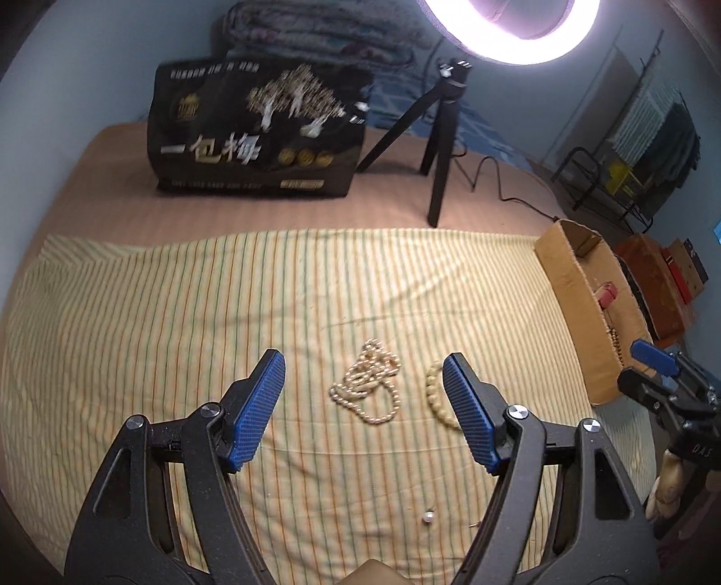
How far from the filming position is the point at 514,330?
10.33 inches

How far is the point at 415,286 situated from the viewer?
10.30 inches

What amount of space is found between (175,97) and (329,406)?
0.32 metres

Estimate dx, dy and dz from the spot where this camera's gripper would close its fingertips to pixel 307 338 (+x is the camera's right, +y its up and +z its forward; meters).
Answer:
(-0.041, -0.007, 0.078)

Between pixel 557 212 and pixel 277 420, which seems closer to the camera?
pixel 277 420

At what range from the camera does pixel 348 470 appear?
0.521 feet

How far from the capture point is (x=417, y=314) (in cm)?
24.6

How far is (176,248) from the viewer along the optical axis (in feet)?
0.71

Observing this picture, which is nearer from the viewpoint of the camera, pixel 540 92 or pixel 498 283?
pixel 498 283

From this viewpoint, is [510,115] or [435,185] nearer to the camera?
[435,185]

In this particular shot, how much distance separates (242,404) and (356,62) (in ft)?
3.57

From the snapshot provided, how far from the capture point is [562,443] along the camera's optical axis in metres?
0.06

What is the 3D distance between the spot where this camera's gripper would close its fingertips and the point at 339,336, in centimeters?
8.7

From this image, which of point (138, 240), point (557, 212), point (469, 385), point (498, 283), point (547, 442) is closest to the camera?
point (547, 442)

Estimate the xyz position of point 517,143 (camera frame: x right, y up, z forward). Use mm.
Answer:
(1118, 1013, 1582)

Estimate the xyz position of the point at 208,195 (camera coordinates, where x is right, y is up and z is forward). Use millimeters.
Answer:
(-170, 99, 265)

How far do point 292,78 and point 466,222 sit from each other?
0.28 metres

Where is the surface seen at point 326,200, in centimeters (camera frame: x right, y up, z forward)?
(-4.0, 9.6, 30.7)

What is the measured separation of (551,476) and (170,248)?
0.43m

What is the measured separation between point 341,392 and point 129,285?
207 mm

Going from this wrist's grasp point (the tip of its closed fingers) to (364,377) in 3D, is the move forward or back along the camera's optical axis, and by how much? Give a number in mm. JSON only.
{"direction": "forward", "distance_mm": 69}

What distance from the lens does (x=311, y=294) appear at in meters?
0.23

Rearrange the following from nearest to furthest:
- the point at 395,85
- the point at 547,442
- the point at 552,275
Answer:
the point at 547,442, the point at 552,275, the point at 395,85

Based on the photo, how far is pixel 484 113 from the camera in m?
1.41

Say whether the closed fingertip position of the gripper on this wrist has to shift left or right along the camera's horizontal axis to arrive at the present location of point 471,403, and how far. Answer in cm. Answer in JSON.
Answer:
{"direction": "right", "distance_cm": 3.7}

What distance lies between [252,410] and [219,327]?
139 mm

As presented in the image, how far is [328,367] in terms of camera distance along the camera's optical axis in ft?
0.65
